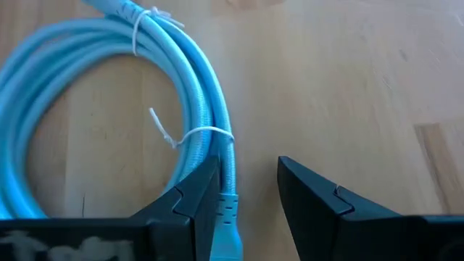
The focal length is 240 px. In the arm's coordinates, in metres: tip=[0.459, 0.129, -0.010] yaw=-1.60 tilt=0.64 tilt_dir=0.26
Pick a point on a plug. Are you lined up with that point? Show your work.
Plug: at (226, 226)
Going straight down, the gripper lands at: (254, 169)
Offset right in the image ≈ -0.010 m
Offset up in the image ≈ -0.023 m
Image right, in the arm's axes = (cos(yaw), sin(yaw)) = (cos(-1.60), sin(-1.60)) = (-0.029, -1.000)
Image up, in the arm's axes = (-sin(yaw), cos(yaw)) = (1.000, -0.029)
Move = offset right · image right + offset up · image up = -0.010 · (-0.029, -1.000) + (-0.023) · (1.000, -0.029) = (-0.023, 0.011) m
Target = tip + move = (0.459, 0.129) + (-0.023, 0.011) = (0.436, 0.140) m
Distance to move = √((-0.023)² + 0.011²) = 0.025 m
Lined up (within 0.02 m)? 0.025 ≥ 0.02, so no
